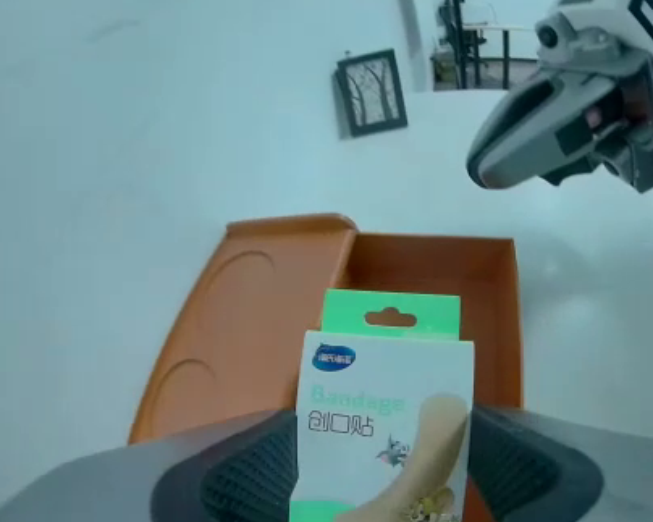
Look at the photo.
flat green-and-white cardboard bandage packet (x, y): (383, 430)
